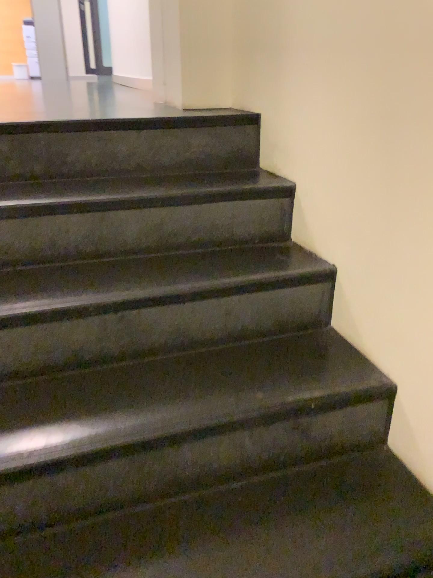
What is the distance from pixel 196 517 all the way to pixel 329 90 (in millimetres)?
986

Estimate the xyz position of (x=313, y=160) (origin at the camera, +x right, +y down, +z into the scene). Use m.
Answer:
(0.26, -0.32, 1.25)

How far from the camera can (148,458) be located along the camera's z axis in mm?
928

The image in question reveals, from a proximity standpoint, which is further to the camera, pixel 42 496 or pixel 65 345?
pixel 65 345

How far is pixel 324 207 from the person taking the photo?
4.03 feet

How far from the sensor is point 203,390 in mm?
1039

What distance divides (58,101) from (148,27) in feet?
1.89

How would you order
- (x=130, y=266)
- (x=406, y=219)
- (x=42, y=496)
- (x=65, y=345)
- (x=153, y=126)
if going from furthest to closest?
(x=153, y=126) > (x=130, y=266) > (x=65, y=345) > (x=406, y=219) > (x=42, y=496)

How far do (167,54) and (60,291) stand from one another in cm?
136

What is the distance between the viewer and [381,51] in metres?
0.94

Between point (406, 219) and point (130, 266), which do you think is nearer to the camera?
point (406, 219)

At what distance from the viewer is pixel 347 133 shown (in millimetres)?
1093

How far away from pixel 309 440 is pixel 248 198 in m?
0.67

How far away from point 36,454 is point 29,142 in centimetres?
90

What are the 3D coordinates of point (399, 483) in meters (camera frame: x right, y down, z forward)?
(0.39, 0.42, 1.01)

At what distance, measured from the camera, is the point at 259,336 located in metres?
1.22

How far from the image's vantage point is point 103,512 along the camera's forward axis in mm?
930

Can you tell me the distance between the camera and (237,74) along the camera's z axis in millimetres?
1688

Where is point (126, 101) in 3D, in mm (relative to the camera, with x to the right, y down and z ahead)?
(-390, -790, 2094)

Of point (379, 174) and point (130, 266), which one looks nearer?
point (379, 174)

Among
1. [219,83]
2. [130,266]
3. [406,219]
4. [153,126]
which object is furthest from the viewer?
[219,83]

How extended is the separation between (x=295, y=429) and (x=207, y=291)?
37 cm

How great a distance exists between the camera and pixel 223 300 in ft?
3.81
